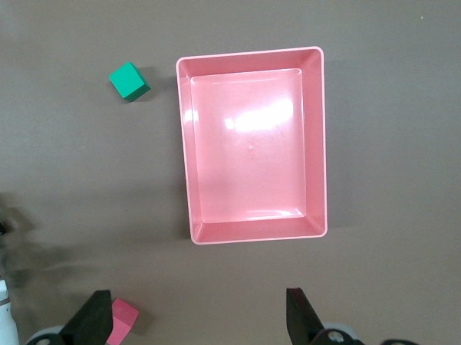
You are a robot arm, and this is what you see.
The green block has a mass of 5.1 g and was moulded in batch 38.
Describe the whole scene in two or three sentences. An empty pink rectangular tray sits on a plain grey surface, with a green block to its upper left. A pink block is partly hidden near a dark gripper finger at the lower left. Another dark gripper finger reaches in from the bottom edge on the right.
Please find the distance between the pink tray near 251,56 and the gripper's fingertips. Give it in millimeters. About 439 millimetres.
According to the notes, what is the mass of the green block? 5.1 g
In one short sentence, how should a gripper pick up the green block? Close the jaws gently on two opposite sides of the block and lift straight up.
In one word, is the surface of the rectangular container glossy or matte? Glossy
